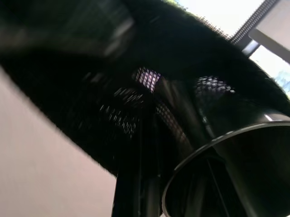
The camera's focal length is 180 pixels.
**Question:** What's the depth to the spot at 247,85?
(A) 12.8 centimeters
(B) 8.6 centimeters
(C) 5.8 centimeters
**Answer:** (B)

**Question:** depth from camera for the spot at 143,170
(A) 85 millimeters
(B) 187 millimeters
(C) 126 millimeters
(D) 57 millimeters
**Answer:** (D)

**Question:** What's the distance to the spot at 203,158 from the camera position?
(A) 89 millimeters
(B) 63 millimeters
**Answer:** (B)

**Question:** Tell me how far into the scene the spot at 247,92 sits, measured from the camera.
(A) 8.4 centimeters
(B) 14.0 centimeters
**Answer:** (A)

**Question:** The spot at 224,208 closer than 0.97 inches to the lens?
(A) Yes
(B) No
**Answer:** (B)

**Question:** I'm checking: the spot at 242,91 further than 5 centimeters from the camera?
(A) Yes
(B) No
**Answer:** (A)

